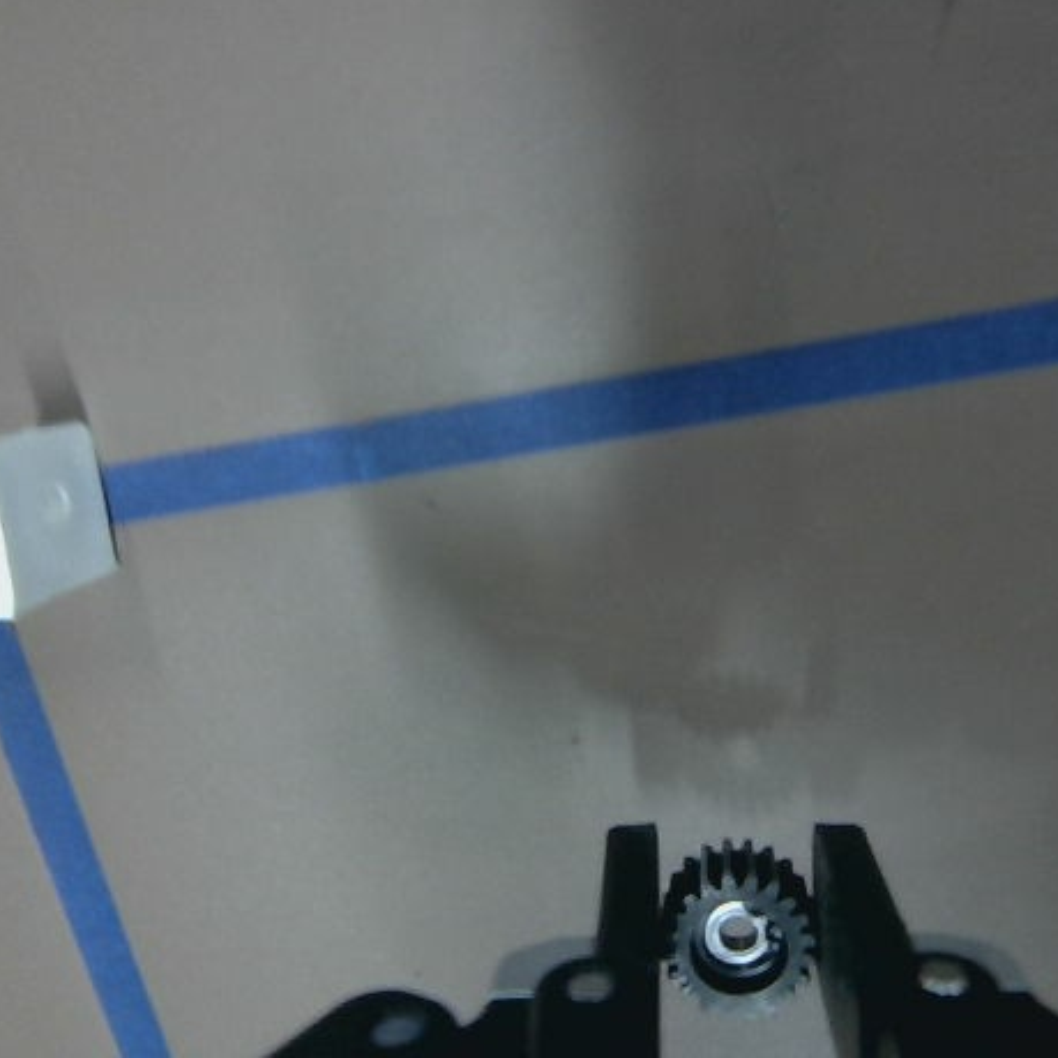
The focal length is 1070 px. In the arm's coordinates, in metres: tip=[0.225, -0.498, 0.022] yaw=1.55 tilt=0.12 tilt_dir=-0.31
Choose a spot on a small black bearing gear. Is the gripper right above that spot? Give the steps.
Small black bearing gear: at (741, 932)
Spot straight below the gripper: (734, 892)
Gap right in the image ~ 0.001 m
Gap up in the image ~ -0.002 m
Image right, in the arm's axes = (cos(yaw), sin(yaw)) = (cos(1.55), sin(1.55)) = (0.021, 1.000)
Image up, in the arm's axes = (-sin(yaw), cos(yaw)) = (-1.000, 0.021)
Move = gap right * image right + gap up * image up = 0.001 * (0.021, 1.000) + (-0.002) * (-1.000, 0.021) = (0.002, 0.001) m
Target = tip + move = (0.225, -0.498) + (0.002, 0.001) = (0.227, -0.497) m
Distance to move = sqrt(0.002**2 + 0.001**2) = 0.002 m
Lined up (within 0.02 m)? 0.002 < 0.02, so yes
